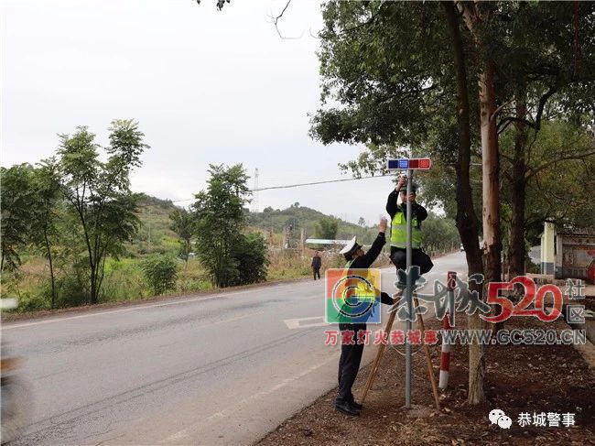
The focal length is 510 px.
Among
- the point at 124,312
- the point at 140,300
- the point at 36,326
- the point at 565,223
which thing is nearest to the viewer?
the point at 36,326

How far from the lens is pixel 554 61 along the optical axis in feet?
28.2

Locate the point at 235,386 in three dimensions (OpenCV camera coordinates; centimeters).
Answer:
(-80, 211, 662)

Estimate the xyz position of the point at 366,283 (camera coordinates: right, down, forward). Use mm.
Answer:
(719, 629, 5316)

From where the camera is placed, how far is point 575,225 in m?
22.4

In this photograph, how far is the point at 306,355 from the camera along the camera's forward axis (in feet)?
27.9

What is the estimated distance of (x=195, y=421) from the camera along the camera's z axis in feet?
17.3

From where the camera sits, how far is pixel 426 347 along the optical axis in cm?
540

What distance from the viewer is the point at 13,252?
13789 mm

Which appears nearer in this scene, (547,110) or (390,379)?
(390,379)

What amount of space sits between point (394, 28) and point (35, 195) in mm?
11003

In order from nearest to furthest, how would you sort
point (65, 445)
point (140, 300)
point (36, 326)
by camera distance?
point (65, 445) < point (36, 326) < point (140, 300)

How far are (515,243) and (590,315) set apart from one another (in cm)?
322

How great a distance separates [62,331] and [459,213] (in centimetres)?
820

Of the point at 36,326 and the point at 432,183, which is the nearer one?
the point at 36,326

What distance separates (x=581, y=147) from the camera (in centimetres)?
1552

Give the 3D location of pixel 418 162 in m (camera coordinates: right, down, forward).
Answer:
(1.22, -0.61, 5.16)

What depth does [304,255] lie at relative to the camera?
37.1 m

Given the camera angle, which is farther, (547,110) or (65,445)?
(547,110)

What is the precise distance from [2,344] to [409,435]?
400cm

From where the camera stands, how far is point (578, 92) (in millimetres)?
8250

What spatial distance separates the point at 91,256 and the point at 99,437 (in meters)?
11.6

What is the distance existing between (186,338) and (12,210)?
23.7 ft
